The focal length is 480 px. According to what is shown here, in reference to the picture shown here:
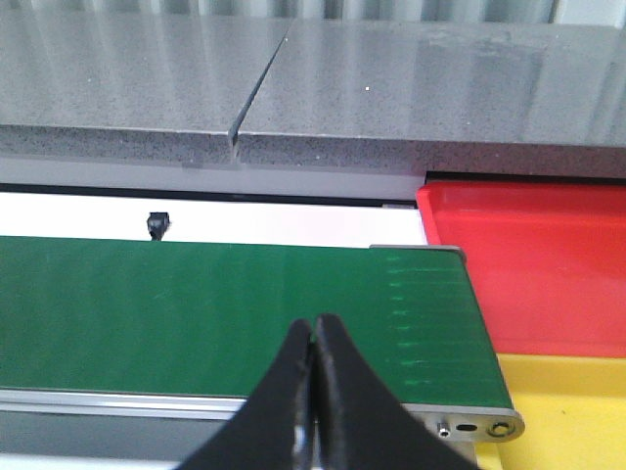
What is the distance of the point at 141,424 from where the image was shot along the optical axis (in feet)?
0.986

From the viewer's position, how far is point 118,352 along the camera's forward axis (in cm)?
31.3

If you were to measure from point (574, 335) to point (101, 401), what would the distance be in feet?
1.226

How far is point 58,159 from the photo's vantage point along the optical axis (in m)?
0.580

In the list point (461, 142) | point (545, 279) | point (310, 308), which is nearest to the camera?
point (310, 308)

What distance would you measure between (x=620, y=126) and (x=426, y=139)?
8.97 inches

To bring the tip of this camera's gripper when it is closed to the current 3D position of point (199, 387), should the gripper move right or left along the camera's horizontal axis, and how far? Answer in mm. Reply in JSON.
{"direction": "left", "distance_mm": 70}

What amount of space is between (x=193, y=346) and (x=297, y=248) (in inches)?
4.81

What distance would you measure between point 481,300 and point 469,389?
0.570 ft

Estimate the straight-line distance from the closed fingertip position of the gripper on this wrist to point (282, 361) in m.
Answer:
0.028

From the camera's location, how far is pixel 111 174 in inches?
23.25

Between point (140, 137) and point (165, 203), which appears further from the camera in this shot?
point (165, 203)

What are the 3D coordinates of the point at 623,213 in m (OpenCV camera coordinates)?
(0.356, -0.011, 0.553)

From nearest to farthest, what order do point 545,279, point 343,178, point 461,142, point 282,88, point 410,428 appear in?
point 410,428
point 545,279
point 461,142
point 343,178
point 282,88

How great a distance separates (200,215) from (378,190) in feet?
0.702

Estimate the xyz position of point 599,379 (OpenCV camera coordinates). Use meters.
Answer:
(0.214, 0.115, 0.360)

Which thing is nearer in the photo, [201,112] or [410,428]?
[410,428]

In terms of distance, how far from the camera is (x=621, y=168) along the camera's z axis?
521 mm

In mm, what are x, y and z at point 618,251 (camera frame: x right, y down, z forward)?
(325, 29, 512)

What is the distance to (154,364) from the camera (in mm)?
305

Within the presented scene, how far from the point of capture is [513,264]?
0.495m

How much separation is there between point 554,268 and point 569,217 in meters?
0.101

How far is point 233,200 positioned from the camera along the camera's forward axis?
597 millimetres

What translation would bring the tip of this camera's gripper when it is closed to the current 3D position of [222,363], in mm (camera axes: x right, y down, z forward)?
(-59, 57, 190)

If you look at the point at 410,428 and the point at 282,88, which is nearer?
the point at 410,428

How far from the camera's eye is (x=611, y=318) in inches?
16.97

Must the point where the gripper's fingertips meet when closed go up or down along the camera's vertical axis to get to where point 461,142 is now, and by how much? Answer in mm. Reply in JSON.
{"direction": "up", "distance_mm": 119}
